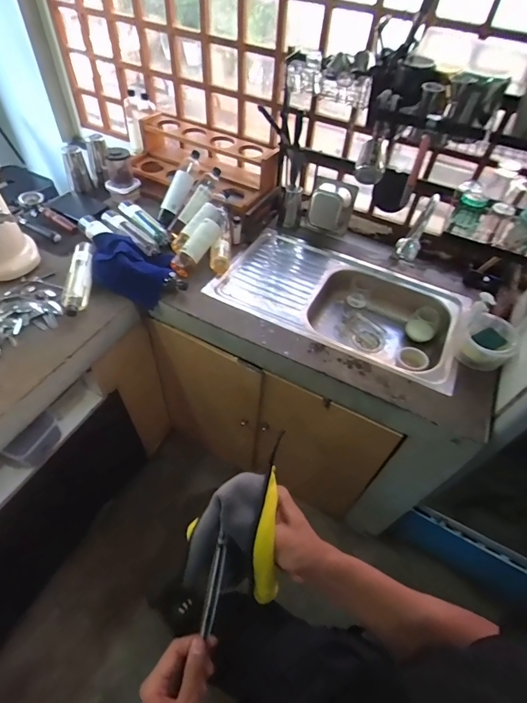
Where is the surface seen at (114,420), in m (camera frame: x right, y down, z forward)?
(-0.636, 0.296, 1.585)

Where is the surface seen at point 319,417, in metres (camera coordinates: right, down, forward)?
(0.169, 0.197, 1.114)

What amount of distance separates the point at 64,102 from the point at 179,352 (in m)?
1.320

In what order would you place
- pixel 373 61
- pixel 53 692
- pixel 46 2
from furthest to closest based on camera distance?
pixel 46 2, pixel 53 692, pixel 373 61

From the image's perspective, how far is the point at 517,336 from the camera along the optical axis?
38.06 inches

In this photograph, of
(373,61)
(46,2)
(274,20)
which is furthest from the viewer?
(46,2)

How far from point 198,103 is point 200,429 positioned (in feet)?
4.123

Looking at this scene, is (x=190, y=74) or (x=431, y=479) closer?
(x=431, y=479)

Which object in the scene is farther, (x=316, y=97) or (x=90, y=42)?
(x=90, y=42)

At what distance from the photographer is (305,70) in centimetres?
104.0

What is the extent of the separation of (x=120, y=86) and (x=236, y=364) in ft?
4.062

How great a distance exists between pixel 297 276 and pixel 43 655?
1600mm

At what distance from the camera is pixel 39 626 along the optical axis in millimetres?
1331

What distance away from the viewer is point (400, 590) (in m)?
0.430

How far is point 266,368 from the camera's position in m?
1.072

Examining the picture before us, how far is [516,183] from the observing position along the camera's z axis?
3.305 ft

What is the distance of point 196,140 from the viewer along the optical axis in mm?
1444

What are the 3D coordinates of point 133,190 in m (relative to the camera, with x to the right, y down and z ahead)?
(-0.494, -0.612, 1.410)

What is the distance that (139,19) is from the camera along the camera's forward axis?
1.262 m

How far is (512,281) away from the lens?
1163 mm

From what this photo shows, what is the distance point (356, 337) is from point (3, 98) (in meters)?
1.922

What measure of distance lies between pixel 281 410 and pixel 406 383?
0.399 metres

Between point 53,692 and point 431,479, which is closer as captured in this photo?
point 431,479
